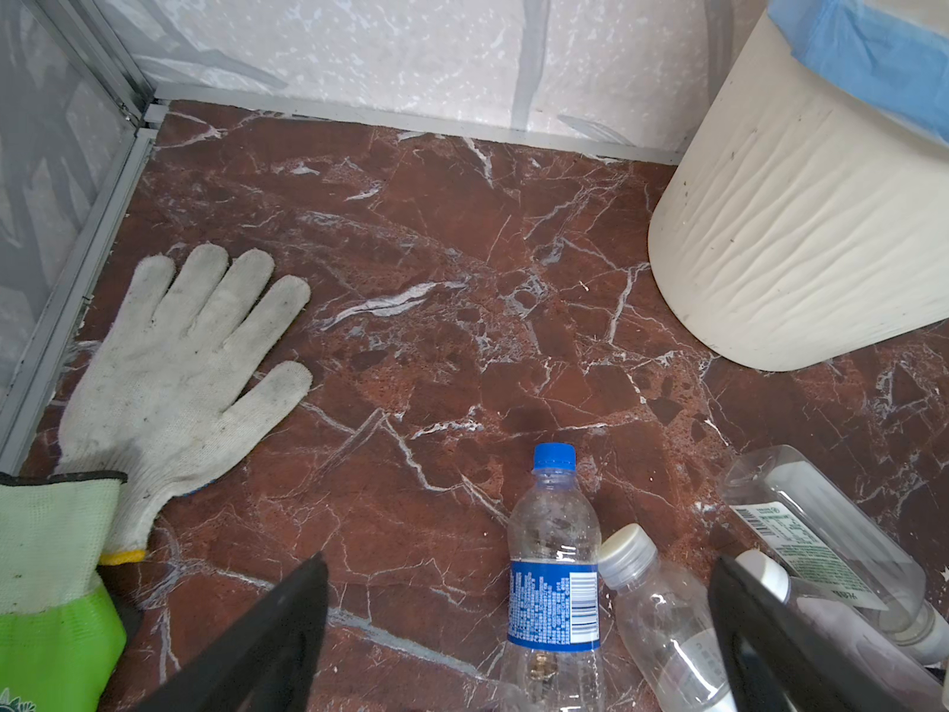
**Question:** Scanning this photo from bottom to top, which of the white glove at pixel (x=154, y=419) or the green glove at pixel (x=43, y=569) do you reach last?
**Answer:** the white glove

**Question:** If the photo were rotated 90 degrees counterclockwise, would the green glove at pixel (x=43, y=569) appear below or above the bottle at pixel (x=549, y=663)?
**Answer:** below

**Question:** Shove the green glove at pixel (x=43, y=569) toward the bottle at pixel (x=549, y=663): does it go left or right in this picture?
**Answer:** right

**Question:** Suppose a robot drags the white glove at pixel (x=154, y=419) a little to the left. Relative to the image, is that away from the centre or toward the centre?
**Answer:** away from the centre

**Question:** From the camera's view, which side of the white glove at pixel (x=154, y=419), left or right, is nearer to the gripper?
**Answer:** right

